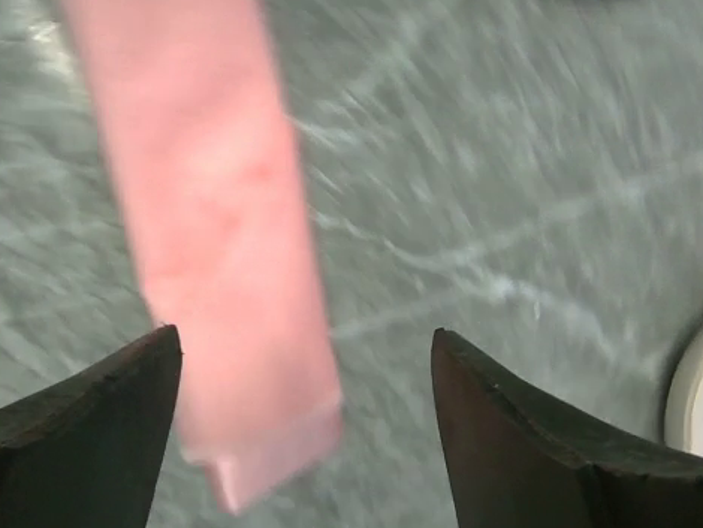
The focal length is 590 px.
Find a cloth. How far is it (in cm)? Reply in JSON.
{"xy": [202, 184], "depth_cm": 24.9}
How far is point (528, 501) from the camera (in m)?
0.077
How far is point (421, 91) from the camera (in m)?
0.316
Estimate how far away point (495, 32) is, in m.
0.330
